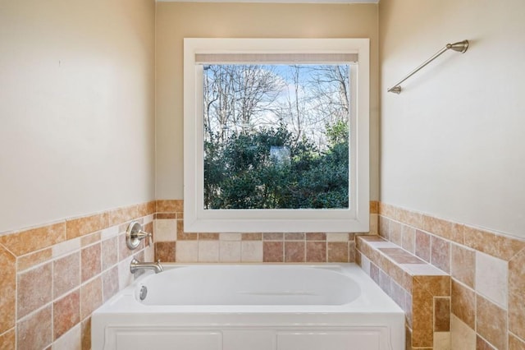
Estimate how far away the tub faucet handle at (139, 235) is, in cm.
187.6
